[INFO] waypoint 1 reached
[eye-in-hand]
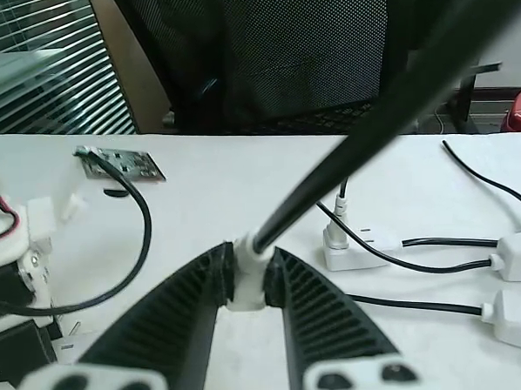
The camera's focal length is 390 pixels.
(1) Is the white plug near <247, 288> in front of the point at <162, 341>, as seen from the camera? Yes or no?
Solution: No
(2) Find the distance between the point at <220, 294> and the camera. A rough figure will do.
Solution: Close to 122 millimetres.
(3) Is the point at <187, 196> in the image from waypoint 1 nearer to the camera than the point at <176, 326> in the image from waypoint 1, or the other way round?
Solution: The point at <176, 326> in the image from waypoint 1.
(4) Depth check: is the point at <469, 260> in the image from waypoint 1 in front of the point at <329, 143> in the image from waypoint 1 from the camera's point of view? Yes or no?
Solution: Yes
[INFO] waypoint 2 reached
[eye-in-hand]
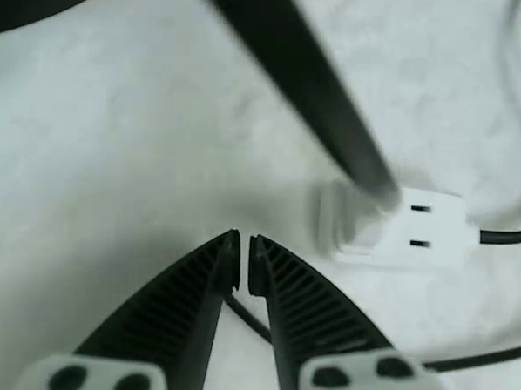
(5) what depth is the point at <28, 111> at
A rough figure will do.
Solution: The depth is 151 millimetres.
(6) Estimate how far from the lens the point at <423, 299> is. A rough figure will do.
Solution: Its depth is about 148 millimetres.
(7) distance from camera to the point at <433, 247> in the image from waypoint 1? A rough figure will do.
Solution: Roughly 302 millimetres from the viewpoint.
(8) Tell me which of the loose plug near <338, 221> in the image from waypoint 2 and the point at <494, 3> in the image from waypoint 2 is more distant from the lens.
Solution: It would be the point at <494, 3> in the image from waypoint 2.
